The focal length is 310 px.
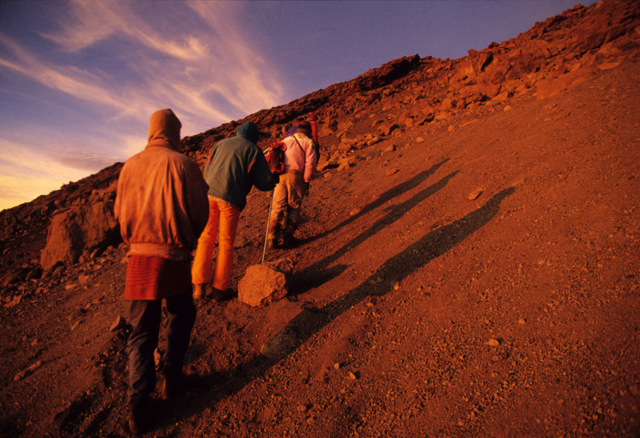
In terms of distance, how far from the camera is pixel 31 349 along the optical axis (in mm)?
3613

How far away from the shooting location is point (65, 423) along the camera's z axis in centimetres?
226

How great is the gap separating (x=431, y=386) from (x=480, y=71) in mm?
14888

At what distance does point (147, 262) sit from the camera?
1998 mm

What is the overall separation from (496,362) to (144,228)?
2457 mm

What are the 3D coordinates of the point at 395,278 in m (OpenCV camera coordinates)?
(0.82, 0.65, 3.42)

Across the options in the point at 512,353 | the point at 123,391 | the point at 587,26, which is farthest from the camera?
the point at 587,26

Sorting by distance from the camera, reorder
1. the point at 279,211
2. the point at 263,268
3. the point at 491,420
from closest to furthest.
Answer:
the point at 491,420 < the point at 263,268 < the point at 279,211

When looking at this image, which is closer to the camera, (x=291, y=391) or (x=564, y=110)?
(x=291, y=391)

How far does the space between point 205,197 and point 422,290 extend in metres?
2.21

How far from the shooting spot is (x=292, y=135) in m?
4.70

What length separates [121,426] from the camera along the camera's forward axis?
222 centimetres

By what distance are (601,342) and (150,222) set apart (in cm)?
290

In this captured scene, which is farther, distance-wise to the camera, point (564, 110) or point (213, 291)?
point (564, 110)

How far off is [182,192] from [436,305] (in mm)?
2316

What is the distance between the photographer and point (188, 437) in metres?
2.05

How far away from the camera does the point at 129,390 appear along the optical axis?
200cm

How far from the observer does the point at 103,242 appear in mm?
6648

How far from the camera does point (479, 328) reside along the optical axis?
2414mm

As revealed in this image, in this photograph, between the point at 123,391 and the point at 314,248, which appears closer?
the point at 123,391

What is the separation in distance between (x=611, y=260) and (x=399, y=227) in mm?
2441

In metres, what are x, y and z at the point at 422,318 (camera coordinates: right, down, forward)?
(0.89, 0.87, 2.71)

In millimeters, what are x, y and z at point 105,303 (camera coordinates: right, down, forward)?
(-2966, 1166, 4320)
